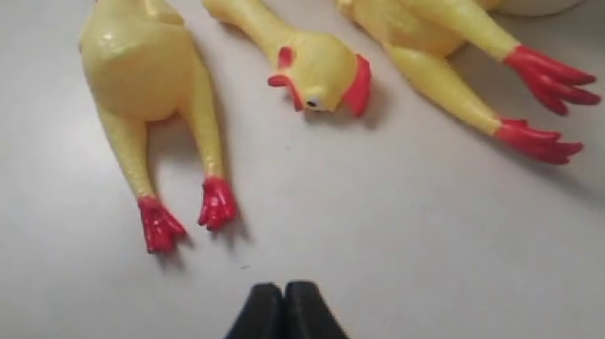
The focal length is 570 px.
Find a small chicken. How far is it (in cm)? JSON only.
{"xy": [142, 63], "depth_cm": 37.5}
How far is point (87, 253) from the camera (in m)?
0.397
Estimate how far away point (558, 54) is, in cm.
38.7
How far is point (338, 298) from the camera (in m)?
0.339
